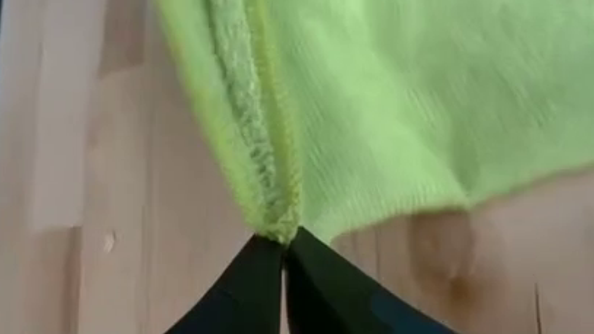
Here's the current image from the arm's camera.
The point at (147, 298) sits 18.0 cm from the camera.
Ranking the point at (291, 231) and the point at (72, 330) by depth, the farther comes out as the point at (72, 330).
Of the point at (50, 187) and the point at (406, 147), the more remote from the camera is the point at (50, 187).
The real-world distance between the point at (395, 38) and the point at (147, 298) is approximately 13.0 cm.
